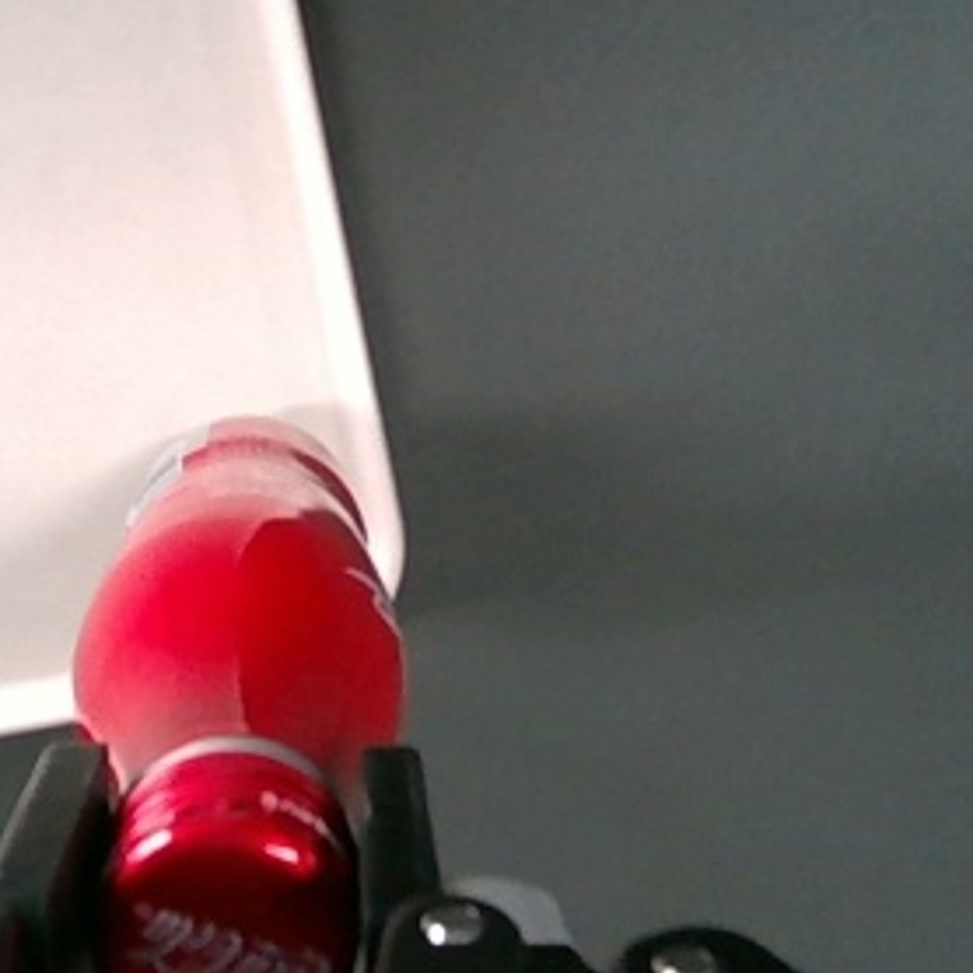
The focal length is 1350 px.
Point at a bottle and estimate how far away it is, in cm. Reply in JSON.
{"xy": [239, 638], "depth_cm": 17.2}
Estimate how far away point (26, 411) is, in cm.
33.2
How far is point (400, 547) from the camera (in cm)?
33.4
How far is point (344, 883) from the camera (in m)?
0.134
